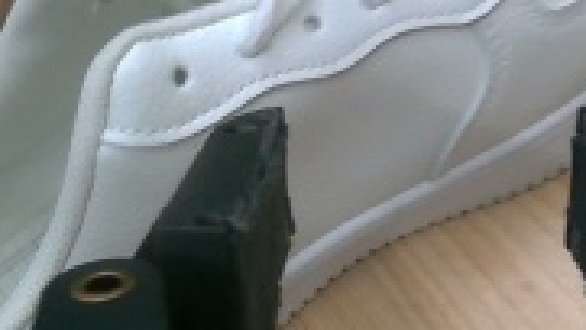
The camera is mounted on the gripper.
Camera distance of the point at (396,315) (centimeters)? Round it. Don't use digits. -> Twenty centimetres.
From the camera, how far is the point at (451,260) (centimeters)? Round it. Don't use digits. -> Twenty centimetres.
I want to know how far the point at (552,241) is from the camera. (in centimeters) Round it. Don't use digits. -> Nineteen centimetres.
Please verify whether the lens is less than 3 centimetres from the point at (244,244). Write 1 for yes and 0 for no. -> 0
